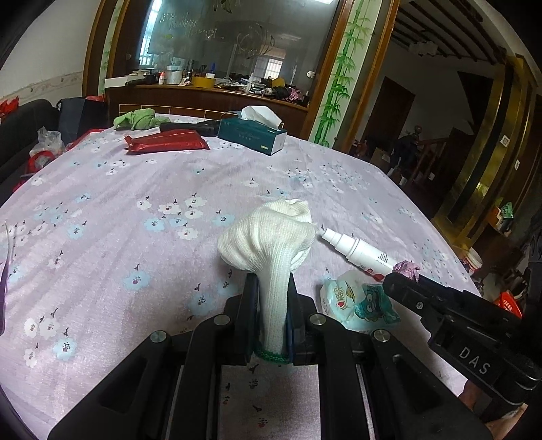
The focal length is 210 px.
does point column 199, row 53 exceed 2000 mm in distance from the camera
No

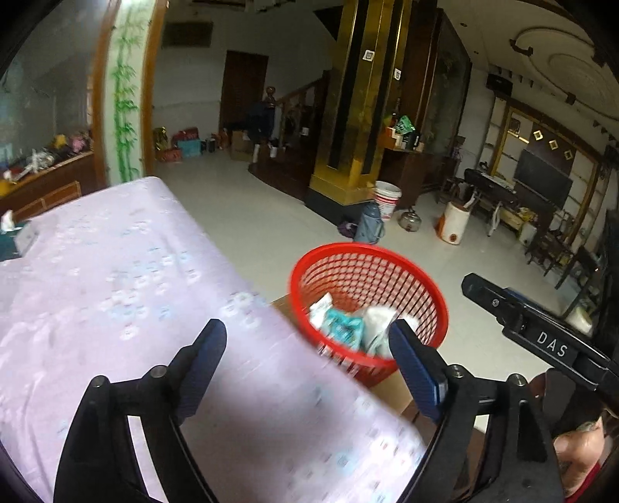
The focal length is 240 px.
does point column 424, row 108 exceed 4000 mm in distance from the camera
No

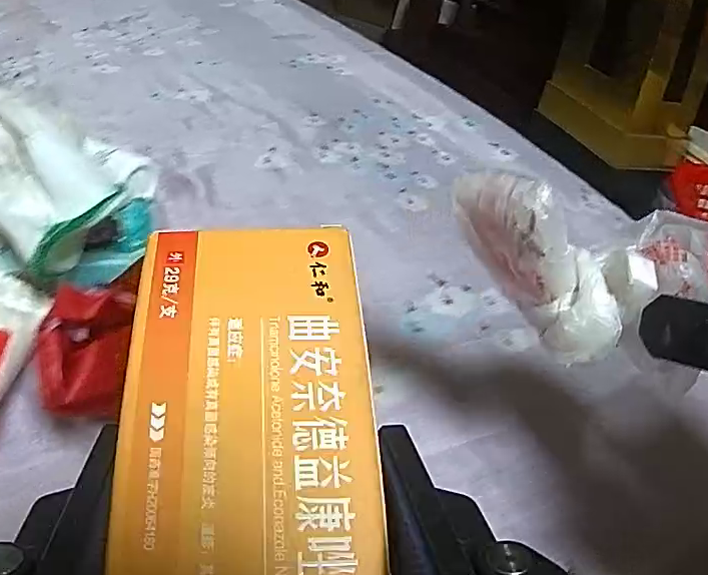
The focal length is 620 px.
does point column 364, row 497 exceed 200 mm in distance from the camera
No

